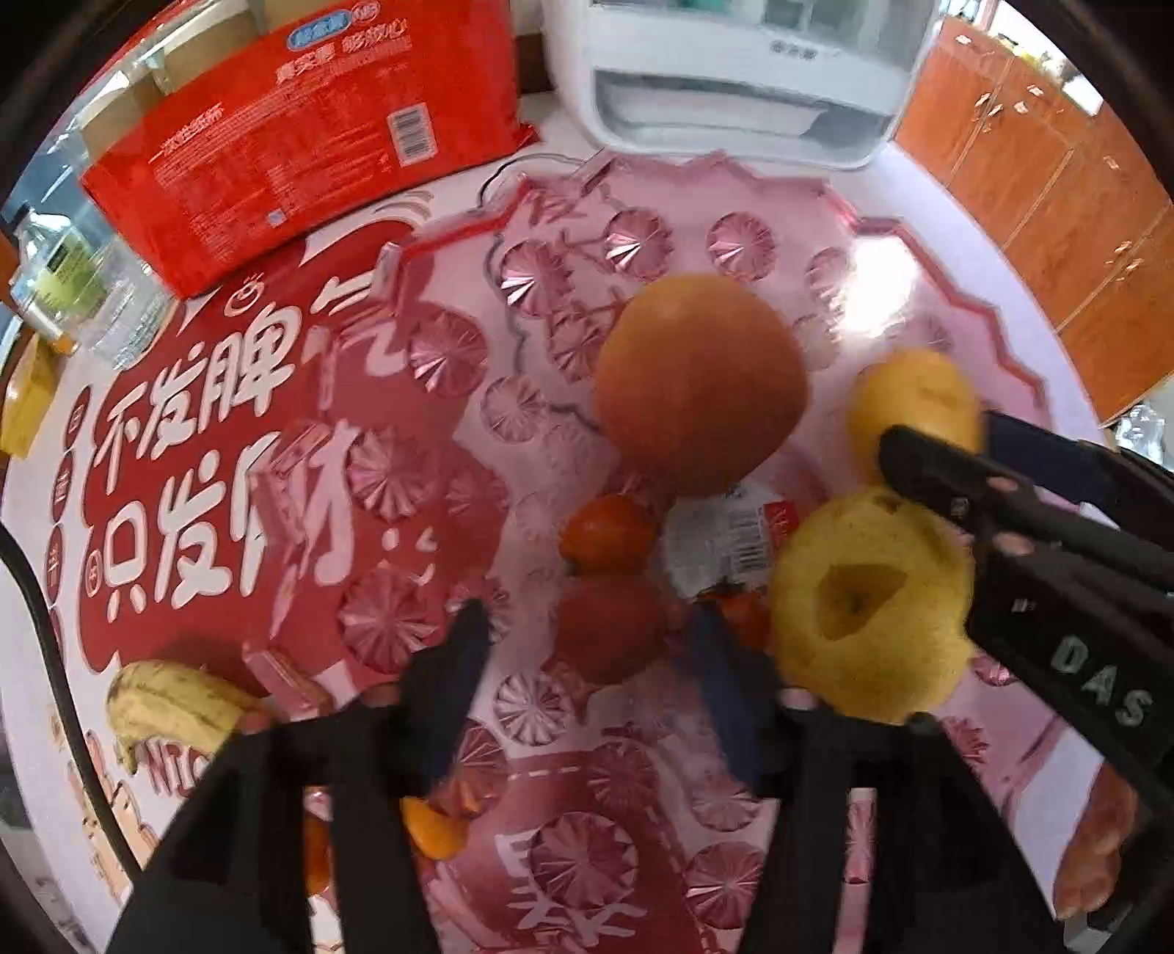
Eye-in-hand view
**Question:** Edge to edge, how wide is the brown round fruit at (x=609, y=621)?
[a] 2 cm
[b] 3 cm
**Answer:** b

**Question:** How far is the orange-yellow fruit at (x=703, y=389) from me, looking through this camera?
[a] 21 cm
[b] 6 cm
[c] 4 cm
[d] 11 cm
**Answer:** d

